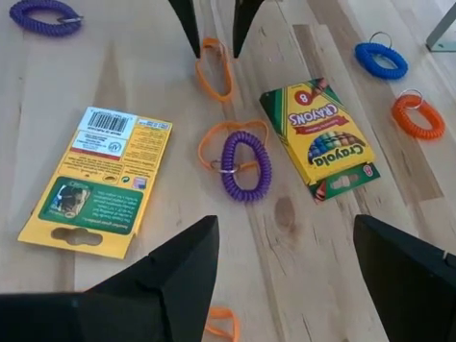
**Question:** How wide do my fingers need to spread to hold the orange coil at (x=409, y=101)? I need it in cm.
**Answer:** 5.8cm

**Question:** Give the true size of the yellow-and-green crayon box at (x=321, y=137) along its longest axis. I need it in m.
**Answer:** 0.112m

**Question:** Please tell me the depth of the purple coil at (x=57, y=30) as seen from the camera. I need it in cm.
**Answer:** 28.9cm

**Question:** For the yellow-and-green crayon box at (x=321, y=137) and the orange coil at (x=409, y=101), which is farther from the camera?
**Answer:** the orange coil

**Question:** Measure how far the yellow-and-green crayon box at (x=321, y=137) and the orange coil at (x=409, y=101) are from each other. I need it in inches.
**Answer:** 4.6in

